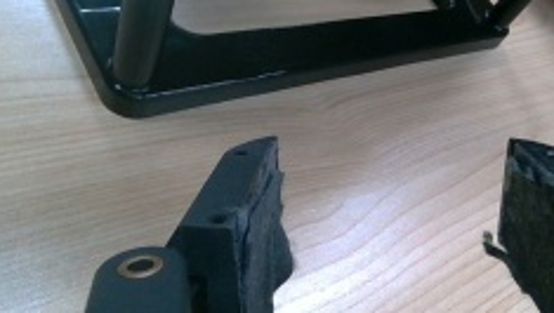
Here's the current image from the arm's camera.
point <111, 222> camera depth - 0.185m.
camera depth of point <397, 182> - 0.240m.
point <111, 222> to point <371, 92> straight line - 0.147m.
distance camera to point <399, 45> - 0.282m.
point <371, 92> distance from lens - 0.269m.
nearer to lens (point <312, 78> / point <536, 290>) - Point <536, 290>.
